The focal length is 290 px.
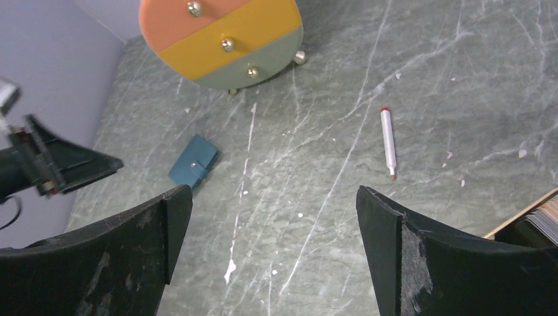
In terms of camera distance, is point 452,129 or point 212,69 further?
point 212,69

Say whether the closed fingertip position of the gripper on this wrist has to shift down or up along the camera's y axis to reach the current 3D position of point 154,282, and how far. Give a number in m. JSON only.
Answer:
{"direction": "down", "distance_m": 0.029}

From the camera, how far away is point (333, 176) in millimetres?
442

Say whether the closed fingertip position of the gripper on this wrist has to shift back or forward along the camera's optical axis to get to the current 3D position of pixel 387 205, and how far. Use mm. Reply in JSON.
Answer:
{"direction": "back", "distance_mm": 38}

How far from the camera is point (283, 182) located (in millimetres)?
476

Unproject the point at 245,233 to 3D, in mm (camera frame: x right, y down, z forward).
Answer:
(-65, 128, 478)

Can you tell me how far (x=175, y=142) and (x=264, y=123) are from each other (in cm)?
22.0

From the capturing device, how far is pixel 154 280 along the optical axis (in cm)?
10.8

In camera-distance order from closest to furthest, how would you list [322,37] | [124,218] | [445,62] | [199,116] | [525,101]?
[124,218] < [525,101] < [445,62] < [322,37] < [199,116]

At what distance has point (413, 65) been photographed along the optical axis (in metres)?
0.44

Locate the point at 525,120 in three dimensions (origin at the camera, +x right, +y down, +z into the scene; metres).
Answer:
(0.304, -0.046, 0.356)

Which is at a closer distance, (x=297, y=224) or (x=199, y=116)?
(x=297, y=224)

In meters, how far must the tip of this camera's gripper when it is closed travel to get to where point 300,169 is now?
0.32

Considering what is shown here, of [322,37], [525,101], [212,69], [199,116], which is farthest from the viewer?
[199,116]

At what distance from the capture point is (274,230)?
45.7cm

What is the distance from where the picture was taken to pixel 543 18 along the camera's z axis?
1.259 feet

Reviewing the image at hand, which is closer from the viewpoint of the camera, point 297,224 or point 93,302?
point 93,302

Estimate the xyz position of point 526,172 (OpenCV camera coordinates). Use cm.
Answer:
(29.1, 1.9, 34.0)

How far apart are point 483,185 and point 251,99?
405 mm

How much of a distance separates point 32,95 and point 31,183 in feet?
1.47

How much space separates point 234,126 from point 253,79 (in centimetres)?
9.8

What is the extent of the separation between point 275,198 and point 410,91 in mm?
269

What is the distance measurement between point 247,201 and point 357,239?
195mm

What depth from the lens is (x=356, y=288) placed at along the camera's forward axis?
38.0cm

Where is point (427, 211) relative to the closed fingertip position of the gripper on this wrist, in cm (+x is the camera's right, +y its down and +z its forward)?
(19.3, 5.3, 22.3)

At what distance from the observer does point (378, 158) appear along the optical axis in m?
0.42

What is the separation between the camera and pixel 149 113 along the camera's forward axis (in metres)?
0.69
